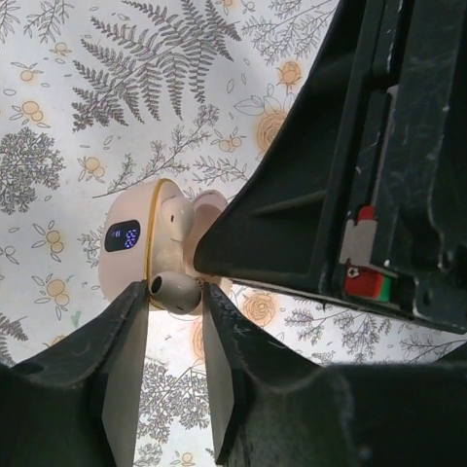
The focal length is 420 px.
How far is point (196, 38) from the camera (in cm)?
33.5
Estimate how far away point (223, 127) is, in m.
0.335
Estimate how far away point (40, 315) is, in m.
0.299
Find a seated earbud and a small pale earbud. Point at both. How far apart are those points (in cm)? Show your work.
Seated earbud: pixel (173, 287), depth ~ 15.0 cm
Small pale earbud: pixel (176, 208), depth ~ 16.4 cm
Difference across the image ~ 2.9 cm
Depth difference = 16.4 - 15.0 = 1.4 cm
Distance = sqrt(difference across the image**2 + depth difference**2) = sqrt(2.9**2 + 1.4**2) = 3.2 cm
